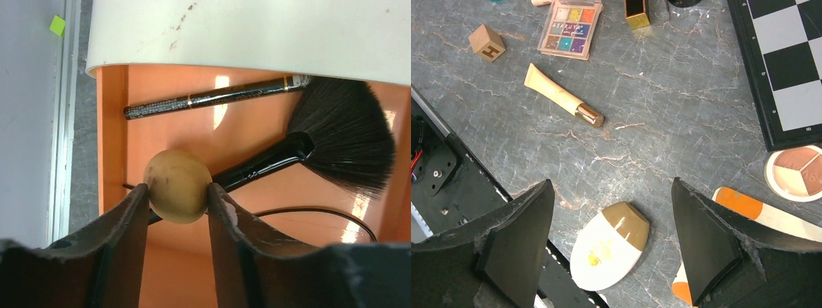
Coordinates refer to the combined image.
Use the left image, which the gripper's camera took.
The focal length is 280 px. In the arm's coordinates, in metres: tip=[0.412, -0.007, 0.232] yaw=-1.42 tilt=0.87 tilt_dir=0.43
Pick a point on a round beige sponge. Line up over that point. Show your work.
Round beige sponge: pixel (178, 186)
Going straight down, the gripper lands at: (177, 189)
Gap right in the picture ~ 0.002 m
Gap up in the picture ~ 0.003 m
Picture right, in the arm's axes = (cos(yaw), sin(yaw)) = (cos(-1.42), sin(-1.42)) = (0.150, -0.989)
Picture up, in the arm's axes = (-sin(yaw), cos(yaw)) = (0.989, 0.150)
Move = gap right * picture right + gap up * picture up = 0.002 * (0.150, -0.989) + 0.003 * (0.989, 0.150) = (0.003, -0.002) m
New position = tip + move = (0.412, -0.007) + (0.003, -0.002) = (0.415, -0.009) m
Length of the move = sqrt(0.003**2 + (-0.002)**2) = 0.004 m
Already lined up (within 0.02 m)? 0.004 < 0.02, so yes
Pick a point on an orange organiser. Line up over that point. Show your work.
Orange organiser: pixel (174, 128)
Going straight down, the gripper lands at: (177, 189)
Gap right in the picture ~ -0.015 m
Gap up in the picture ~ 0.034 m
Picture right, in the arm's axes = (cos(yaw), sin(yaw)) = (cos(-1.42), sin(-1.42)) = (0.150, -0.989)
Picture up, in the arm's axes = (-sin(yaw), cos(yaw)) = (0.989, 0.150)
Move = gap right * picture right + gap up * picture up = -0.015 * (0.150, -0.989) + 0.034 * (0.989, 0.150) = (0.031, 0.020) m
New position = tip + move = (0.412, -0.007) + (0.031, 0.020) = (0.443, 0.013) m
Length of the move = sqrt(0.031**2 + 0.020**2) = 0.037 m
Already lined up (within 0.02 m)? 0.037 >= 0.02, so no
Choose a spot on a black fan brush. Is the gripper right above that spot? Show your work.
Black fan brush: pixel (341, 134)
Going straight down, the gripper lands at: (177, 189)
Gap right in the picture ~ 0.085 m
Gap up in the picture ~ 0.029 m
Picture right, in the arm's axes = (cos(yaw), sin(yaw)) = (cos(-1.42), sin(-1.42)) = (0.150, -0.989)
Picture up, in the arm's axes = (-sin(yaw), cos(yaw)) = (0.989, 0.150)
Move = gap right * picture right + gap up * picture up = 0.085 * (0.150, -0.989) + 0.029 * (0.989, 0.150) = (0.041, -0.080) m
New position = tip + move = (0.412, -0.007) + (0.041, -0.080) = (0.453, -0.087) m
Length of the move = sqrt(0.041**2 + (-0.080)**2) = 0.090 m
Lined up (within 0.02 m)? 0.090 >= 0.02, so no
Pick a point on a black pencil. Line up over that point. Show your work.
Black pencil: pixel (213, 98)
Going straight down, the gripper lands at: (177, 189)
Gap right in the picture ~ 0.015 m
Gap up in the picture ~ 0.051 m
Picture right, in the arm's axes = (cos(yaw), sin(yaw)) = (cos(-1.42), sin(-1.42)) = (0.150, -0.989)
Picture up, in the arm's axes = (-sin(yaw), cos(yaw)) = (0.989, 0.150)
Move = gap right * picture right + gap up * picture up = 0.015 * (0.150, -0.989) + 0.051 * (0.989, 0.150) = (0.053, -0.007) m
New position = tip + move = (0.412, -0.007) + (0.053, -0.007) = (0.465, -0.014) m
Length of the move = sqrt(0.053**2 + (-0.007)**2) = 0.053 m
Already lined up (within 0.02 m)? 0.053 >= 0.02, so no
